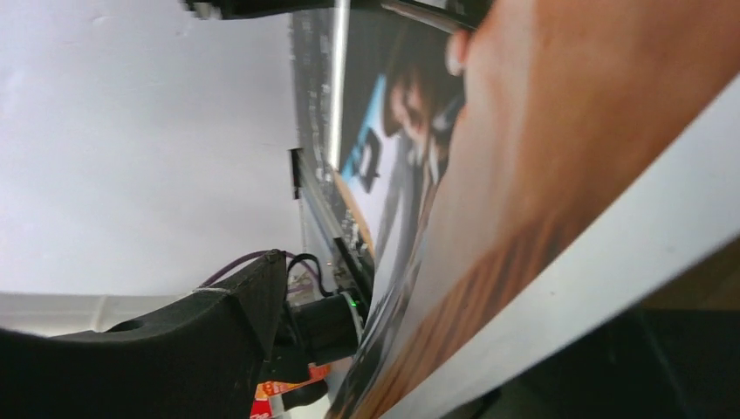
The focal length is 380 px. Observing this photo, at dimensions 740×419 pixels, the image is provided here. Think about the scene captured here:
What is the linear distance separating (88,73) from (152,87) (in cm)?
6.5

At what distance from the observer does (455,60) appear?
15.3cm

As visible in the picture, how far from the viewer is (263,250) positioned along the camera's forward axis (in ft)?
2.214

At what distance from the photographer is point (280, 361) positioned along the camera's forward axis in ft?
1.075

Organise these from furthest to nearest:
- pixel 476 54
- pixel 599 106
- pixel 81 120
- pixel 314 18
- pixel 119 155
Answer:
pixel 119 155, pixel 81 120, pixel 314 18, pixel 476 54, pixel 599 106

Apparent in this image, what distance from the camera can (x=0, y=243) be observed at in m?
0.506

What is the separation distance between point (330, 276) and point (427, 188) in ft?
1.161

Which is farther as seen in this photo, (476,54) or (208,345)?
(476,54)

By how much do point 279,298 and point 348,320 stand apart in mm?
242

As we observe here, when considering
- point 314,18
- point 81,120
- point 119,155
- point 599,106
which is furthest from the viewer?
point 119,155

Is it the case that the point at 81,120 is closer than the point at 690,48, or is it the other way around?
the point at 690,48

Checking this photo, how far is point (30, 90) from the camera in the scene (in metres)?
0.424

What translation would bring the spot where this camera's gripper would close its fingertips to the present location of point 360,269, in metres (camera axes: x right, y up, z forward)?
(-0.002, -0.038, 0.230)

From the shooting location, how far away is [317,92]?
399 mm

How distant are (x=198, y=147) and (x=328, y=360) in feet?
1.148

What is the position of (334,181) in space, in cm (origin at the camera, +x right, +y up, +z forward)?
(-3.7, 3.3, 39.4)

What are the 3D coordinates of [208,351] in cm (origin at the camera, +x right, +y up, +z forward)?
(-3.2, -2.8, 7.6)

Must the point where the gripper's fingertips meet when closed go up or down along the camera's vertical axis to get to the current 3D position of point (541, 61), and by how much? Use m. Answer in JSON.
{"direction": "up", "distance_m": 0.063}

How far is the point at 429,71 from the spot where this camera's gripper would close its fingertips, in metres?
0.093

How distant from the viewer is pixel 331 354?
35.8 centimetres

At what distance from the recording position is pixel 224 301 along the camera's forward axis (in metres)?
0.090

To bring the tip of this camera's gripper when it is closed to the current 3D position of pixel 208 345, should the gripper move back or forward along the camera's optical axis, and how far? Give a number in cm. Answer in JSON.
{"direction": "back", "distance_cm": 7.4}

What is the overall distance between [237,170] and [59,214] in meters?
0.241

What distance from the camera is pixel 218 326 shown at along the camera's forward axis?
0.080 m

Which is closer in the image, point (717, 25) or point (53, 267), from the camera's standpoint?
point (717, 25)

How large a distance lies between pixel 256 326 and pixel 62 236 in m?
0.585

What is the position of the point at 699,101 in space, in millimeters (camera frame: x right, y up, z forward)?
(68, 23, 78)
